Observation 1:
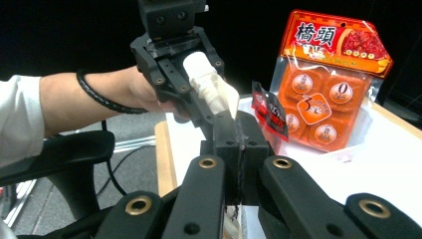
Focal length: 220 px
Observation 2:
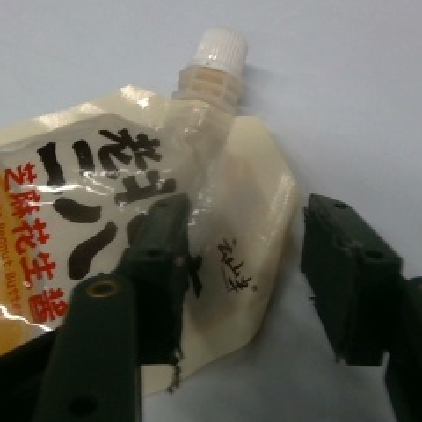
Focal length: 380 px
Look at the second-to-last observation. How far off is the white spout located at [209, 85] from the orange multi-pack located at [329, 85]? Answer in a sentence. A straight line from the orange multi-pack located at [329, 85] to the white spout located at [209, 85] would be 33.5 cm long.
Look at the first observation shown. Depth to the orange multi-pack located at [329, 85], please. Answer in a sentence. Looking through the camera, the orange multi-pack located at [329, 85] is about 39.3 cm away.
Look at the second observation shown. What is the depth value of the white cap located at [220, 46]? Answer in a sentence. The distance from the camera to the white cap located at [220, 46] is 12.6 cm.
